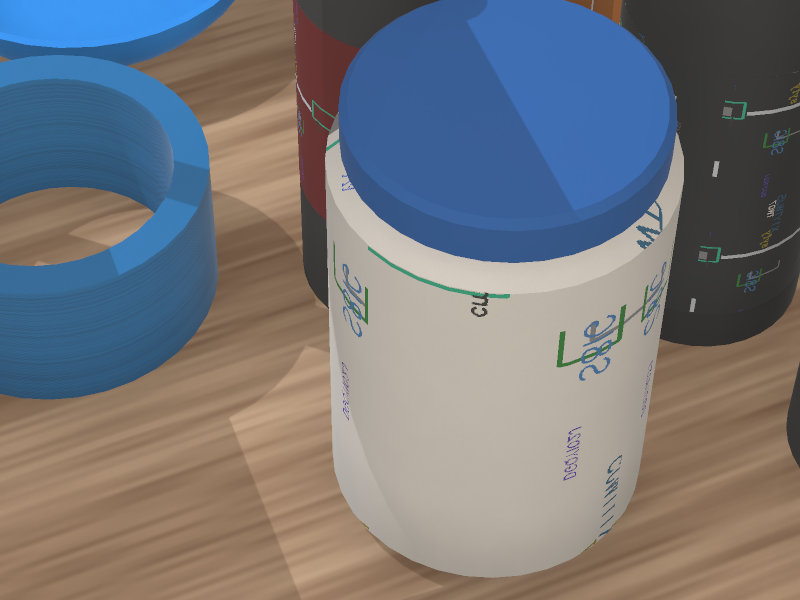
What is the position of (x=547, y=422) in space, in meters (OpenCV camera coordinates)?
(0.037, 0.031, 0.554)

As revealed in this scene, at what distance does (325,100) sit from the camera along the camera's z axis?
60.6 centimetres

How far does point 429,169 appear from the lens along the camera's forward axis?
0.512 m

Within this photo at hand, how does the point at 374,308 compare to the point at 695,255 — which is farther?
the point at 695,255

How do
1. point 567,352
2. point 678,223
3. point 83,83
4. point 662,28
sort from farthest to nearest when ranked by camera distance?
point 83,83, point 678,223, point 662,28, point 567,352

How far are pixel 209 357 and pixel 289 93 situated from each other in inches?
4.54

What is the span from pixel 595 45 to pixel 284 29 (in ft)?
0.773

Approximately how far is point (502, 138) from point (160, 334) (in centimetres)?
16.9

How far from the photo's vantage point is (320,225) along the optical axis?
0.649 m

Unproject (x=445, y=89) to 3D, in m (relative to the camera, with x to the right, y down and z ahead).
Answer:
(0.011, -0.051, 0.529)

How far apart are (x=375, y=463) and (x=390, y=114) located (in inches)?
4.27

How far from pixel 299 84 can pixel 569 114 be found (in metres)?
0.118

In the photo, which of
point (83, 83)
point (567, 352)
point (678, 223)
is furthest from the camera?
point (83, 83)

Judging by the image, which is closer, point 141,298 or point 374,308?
point 374,308

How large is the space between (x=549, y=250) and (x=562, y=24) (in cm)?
6.7

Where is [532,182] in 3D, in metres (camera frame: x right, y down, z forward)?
(0.031, -0.027, 0.510)

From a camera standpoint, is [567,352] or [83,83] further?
[83,83]

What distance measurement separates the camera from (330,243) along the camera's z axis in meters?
0.552

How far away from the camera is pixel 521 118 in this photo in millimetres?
523

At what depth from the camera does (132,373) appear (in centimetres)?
65.3

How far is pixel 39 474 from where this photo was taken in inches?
24.95

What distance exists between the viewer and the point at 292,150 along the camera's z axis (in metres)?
0.719

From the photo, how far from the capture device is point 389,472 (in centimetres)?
58.4
